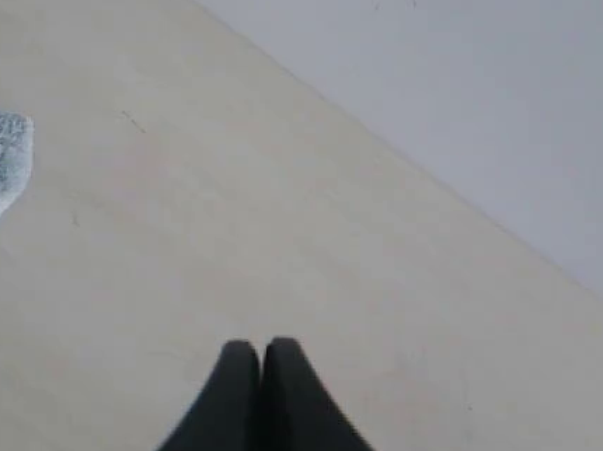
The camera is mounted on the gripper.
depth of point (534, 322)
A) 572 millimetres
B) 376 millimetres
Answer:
A
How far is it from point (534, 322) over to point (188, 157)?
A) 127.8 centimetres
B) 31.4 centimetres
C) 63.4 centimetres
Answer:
B
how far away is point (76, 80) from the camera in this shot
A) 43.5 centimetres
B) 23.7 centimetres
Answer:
A
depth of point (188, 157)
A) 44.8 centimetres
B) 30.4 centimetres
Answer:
A
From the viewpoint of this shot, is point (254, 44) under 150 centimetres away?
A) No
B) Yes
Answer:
B
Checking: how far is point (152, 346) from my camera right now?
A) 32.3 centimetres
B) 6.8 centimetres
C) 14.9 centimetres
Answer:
A
